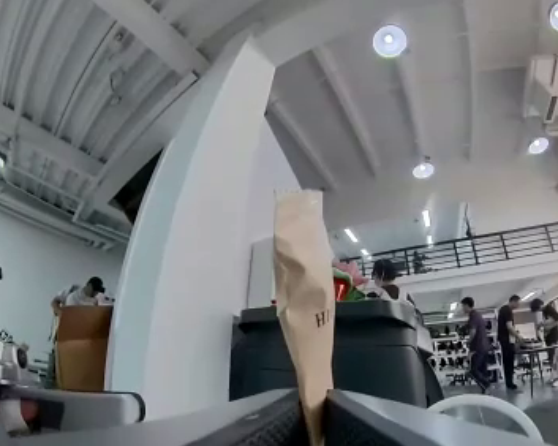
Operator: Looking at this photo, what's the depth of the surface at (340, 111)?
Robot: roughly 16.8 feet
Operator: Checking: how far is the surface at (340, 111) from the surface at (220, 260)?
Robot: roughly 17.6 feet
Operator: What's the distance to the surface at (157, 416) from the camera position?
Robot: roughly 1.3 feet
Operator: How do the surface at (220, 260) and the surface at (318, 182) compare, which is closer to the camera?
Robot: the surface at (220, 260)
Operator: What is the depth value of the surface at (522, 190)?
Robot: roughly 13.1 feet
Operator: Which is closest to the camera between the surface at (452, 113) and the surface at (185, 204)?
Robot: the surface at (185, 204)
